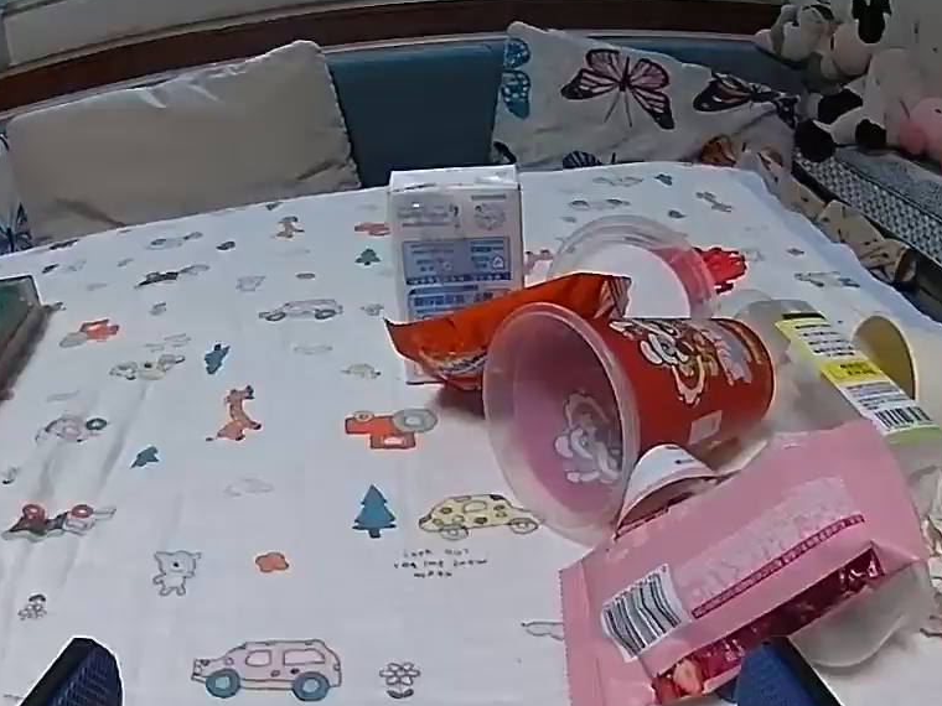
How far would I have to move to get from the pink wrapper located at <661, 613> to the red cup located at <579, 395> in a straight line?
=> Around 13 centimeters.
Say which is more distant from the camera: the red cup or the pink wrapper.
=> Farther: the red cup
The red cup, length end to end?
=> Around 11 centimeters, longest side.
